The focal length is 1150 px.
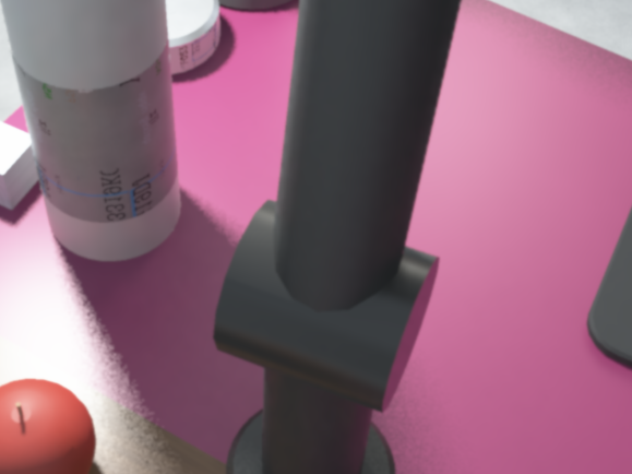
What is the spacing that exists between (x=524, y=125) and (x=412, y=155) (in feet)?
1.42

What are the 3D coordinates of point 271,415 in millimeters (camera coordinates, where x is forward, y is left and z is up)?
(540, 21, -84)

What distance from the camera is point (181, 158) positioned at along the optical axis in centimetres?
78.8

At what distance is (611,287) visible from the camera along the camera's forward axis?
727 millimetres

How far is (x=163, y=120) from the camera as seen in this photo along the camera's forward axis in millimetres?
666

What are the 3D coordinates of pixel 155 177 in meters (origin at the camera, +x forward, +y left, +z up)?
(0.691, 0.097, 0.036)

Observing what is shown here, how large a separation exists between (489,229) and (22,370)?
313mm

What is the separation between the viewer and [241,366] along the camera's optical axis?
2.264 feet

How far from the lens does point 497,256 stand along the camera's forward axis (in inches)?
29.54

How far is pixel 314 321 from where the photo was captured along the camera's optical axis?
1.497 ft

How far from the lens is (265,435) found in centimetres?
56.4

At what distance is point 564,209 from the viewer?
777mm

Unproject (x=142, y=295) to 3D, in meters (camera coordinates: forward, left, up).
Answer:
(0.718, 0.109, -0.037)

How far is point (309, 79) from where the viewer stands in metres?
0.39
